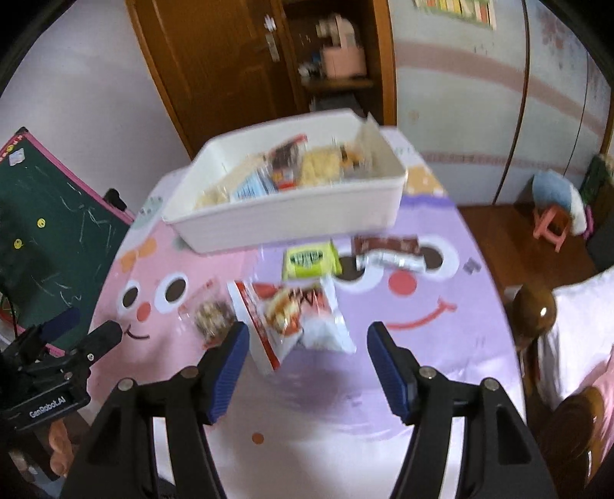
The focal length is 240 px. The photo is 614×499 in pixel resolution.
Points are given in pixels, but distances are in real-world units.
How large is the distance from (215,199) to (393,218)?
0.266 m

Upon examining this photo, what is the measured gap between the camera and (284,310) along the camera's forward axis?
0.192 meters

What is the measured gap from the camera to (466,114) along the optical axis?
701 millimetres

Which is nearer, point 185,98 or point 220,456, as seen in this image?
point 220,456

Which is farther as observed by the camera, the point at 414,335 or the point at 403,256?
the point at 403,256

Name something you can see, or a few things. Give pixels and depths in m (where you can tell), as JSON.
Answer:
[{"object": "brown packet", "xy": [388, 253], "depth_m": 0.253}, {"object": "red-and-white packet", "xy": [291, 311], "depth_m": 0.195}, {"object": "white bin", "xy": [291, 218], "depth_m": 0.269}, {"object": "green packet", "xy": [311, 261], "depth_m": 0.268}, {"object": "wooden bedpost knob", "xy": [533, 307]}]

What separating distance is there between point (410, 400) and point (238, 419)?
0.198m

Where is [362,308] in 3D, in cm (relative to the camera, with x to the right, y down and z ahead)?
(5.7, 4.7, 24.0)

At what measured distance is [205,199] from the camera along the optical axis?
35.0 centimetres

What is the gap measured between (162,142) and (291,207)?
1.454 m

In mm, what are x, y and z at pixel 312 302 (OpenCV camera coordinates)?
(4, 33, 201)

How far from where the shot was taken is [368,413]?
177 mm

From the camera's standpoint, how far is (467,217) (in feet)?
3.668

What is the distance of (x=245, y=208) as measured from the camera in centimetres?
25.0

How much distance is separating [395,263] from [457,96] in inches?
37.79

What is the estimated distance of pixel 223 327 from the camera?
8.88 inches

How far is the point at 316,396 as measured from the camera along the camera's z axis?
19.6 centimetres

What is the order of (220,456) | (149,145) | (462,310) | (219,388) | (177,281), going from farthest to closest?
(149,145) → (177,281) → (462,310) → (220,456) → (219,388)
